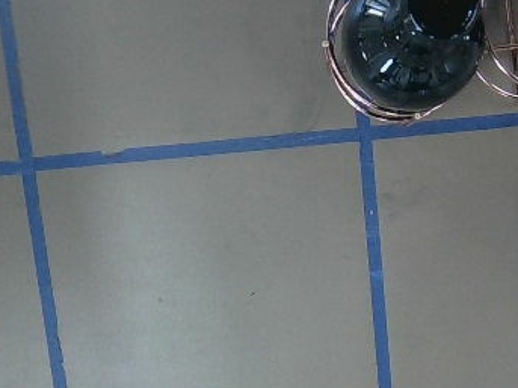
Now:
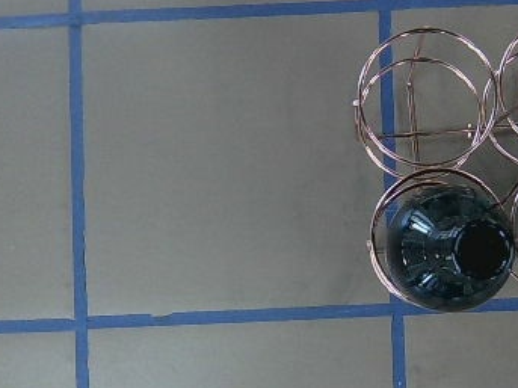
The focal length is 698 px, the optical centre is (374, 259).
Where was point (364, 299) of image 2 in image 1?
[329, 124]
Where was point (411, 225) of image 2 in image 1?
[367, 11]
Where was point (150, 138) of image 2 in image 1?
out of view
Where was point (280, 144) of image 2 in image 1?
out of view
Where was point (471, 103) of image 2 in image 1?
out of view
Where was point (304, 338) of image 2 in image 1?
[267, 170]
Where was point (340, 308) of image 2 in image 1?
[304, 135]
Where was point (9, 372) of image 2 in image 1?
out of view
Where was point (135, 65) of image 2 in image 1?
out of view
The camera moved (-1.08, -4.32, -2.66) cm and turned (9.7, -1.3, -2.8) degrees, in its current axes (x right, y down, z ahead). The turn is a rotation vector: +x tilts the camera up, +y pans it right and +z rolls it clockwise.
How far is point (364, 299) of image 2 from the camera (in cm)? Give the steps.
Same point in image 1: (329, 124)
Lens distortion: small
Without the rotation = (329, 124) rotated by (-9.7, 1.3, 2.8) degrees = (349, 242)
Parallax in y = 242 - 299 = -57 px
Pixels from centre = 242 - 259 = -17 px
Depth = (focal length * move down - pixels from centre * move ahead) / parallax = (698 * (-4.32) - (-17) * (-2.66)) / (-57) = (-3015.36 - 45.22) / (-57) = -3060.58 / (-57) = 53.7 cm
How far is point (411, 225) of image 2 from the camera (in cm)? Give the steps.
Same point in image 1: (367, 11)
Lens distortion: small
Without the rotation = (367, 11) rotated by (-9.7, 1.3, 2.8) degrees = (392, 138)
Parallax in y = 138 - 225 = -87 px
Pixels from centre = 138 - 259 = -121 px
Depth = (focal length * move down - pixels from centre * move ahead) / parallax = (698 * (-4.32) - (-121) * (-2.66)) / (-87) = (-3015.36 - 321.86) / (-87) = -3337.22 / (-87) = 38.4 cm
